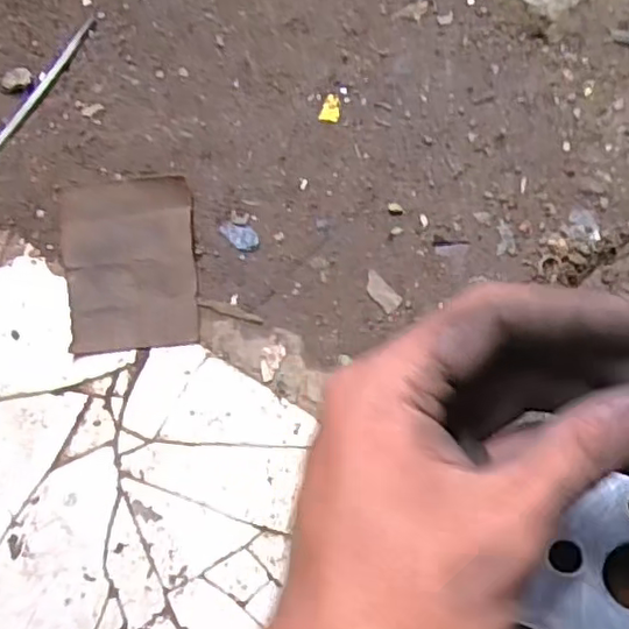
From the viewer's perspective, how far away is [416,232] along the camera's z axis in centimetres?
41.8

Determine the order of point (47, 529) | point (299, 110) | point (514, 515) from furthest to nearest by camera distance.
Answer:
point (299, 110)
point (47, 529)
point (514, 515)

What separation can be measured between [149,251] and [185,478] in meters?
0.131

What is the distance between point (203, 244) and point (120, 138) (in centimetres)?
8.4

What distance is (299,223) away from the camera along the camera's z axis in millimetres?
421

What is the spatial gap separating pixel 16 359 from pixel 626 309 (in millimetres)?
334

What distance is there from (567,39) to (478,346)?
305mm

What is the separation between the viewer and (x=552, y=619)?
26.3 centimetres

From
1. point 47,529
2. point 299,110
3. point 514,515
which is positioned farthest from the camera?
point 299,110

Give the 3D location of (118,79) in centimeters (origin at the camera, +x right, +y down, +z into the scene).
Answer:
(-11.8, -14.1, 44.1)

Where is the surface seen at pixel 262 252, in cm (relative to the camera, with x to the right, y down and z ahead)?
(-3.0, -3.6, 41.7)

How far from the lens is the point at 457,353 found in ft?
0.641

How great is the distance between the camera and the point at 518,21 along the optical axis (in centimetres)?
43.3

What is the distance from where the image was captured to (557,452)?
0.603 ft

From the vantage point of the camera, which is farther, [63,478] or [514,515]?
[63,478]

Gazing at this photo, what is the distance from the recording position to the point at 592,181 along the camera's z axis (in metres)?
0.417

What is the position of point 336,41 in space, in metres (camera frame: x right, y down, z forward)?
(0.013, -0.163, 0.440)

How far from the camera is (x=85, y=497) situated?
0.396 meters

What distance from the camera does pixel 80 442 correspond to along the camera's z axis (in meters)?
0.399

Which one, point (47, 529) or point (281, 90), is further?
point (281, 90)

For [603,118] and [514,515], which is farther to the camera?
[603,118]

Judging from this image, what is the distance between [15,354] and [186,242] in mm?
116

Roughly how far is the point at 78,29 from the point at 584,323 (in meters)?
0.375
